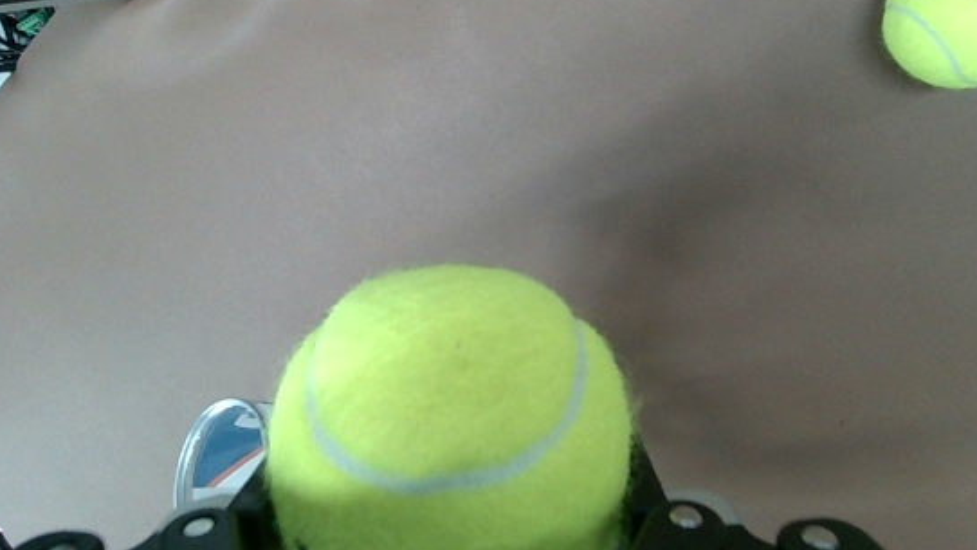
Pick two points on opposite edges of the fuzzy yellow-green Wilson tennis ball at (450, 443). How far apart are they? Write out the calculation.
Physical size: about 6.5 cm
Endpoints: (269, 443), (631, 443)
Size in the image = 631 - 269 = 362 px
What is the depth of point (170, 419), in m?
0.845
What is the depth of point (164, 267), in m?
0.736
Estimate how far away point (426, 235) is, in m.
0.554
